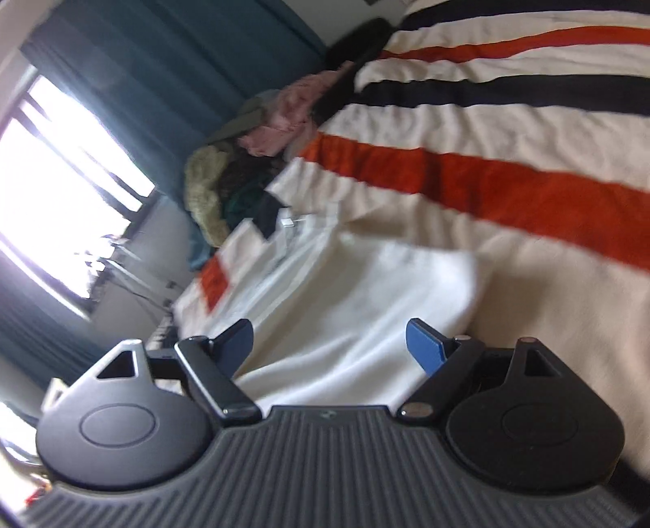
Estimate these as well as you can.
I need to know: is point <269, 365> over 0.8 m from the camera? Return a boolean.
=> False
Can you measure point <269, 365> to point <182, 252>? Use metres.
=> Approximately 1.55 m.
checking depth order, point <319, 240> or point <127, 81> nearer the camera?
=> Point <319, 240>.
